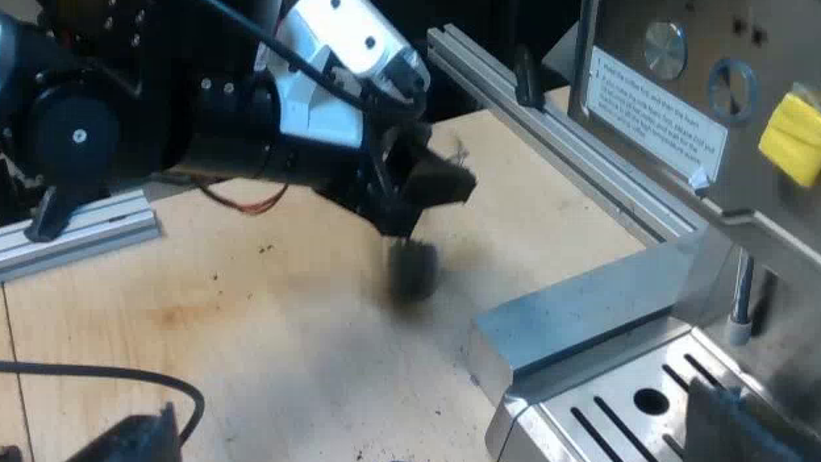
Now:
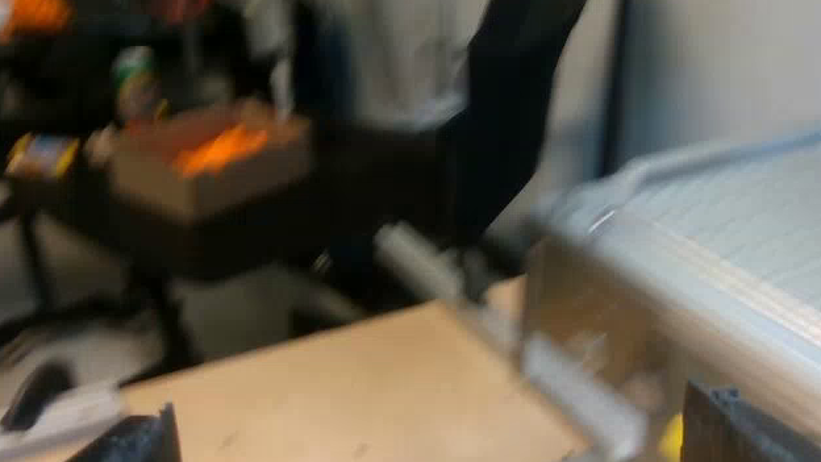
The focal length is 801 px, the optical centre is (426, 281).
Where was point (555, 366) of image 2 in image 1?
[617, 89]
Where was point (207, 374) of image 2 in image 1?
[242, 187]
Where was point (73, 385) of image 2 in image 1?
[107, 195]
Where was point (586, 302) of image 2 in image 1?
out of view
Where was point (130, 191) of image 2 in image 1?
hidden
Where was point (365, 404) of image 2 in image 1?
hidden
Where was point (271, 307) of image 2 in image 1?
hidden
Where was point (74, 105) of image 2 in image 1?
out of view
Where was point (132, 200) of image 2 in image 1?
hidden
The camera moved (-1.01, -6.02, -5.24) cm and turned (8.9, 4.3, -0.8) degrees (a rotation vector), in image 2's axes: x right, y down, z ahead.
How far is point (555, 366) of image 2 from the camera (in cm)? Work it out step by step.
Match in image 1: (617, 89)
Lens distortion: small
With the camera's turn undone = (617, 89) rotated by (-8.9, -4.3, 0.8) degrees = (552, 221)
Disparity in y = 221 - 366 = -145 px
Pixels from centre = 221 - 281 = -60 px
Depth = (focal length × move down - pixels from centre × move ahead) / disparity = (801 × (-6.02) - (-60) × (-5.24)) / (-145) = (-4822.02 - 314.4) / (-145) = -5136.42 / (-145) = 35.4 cm
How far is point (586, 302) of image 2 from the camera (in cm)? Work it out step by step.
Match in image 1: out of view, so can't triangulate
Depth ≈ 32.6 cm
